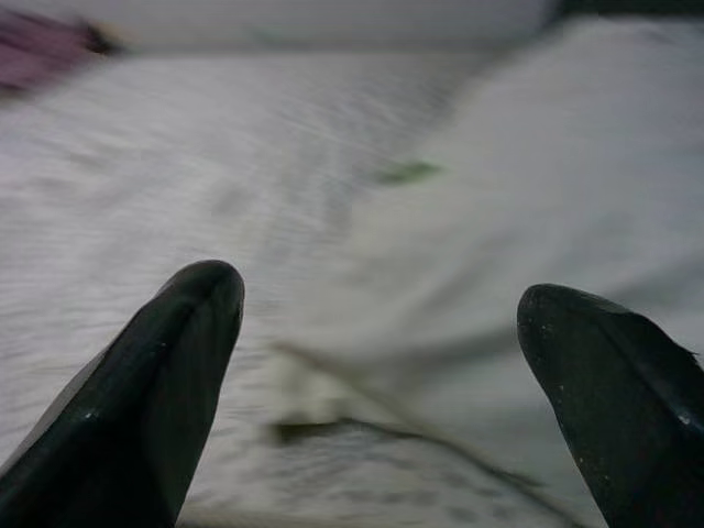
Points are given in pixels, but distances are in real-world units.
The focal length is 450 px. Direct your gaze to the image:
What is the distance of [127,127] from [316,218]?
53.6 centimetres

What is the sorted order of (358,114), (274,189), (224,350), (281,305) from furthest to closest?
1. (358,114)
2. (274,189)
3. (281,305)
4. (224,350)

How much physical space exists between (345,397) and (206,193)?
1.251ft

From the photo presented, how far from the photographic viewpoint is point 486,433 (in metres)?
0.230

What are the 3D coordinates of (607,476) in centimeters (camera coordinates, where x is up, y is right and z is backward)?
(-3.5, 4.1, -7.2)

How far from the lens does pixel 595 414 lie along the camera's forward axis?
7.5cm

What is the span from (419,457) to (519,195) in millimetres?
160

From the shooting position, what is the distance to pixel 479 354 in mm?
224

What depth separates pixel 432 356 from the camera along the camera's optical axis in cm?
23.5

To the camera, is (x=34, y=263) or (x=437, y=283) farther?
(x=34, y=263)

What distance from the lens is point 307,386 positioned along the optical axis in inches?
11.29

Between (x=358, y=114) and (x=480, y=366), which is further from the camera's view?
(x=358, y=114)

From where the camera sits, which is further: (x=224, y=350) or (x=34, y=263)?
(x=34, y=263)

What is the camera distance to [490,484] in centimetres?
24.5

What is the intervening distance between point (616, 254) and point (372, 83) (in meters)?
0.905

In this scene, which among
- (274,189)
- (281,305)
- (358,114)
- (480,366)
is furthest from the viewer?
(358,114)

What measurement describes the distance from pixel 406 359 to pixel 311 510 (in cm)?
9.5

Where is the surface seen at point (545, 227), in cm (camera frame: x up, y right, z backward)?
(1.8, 9.7, -22.7)

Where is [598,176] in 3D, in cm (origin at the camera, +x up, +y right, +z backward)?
(4.6, 13.0, -23.6)

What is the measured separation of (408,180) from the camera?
0.299 m

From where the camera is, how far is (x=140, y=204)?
542 mm

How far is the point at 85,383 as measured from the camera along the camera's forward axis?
6.1 cm

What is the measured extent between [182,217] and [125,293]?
139 mm
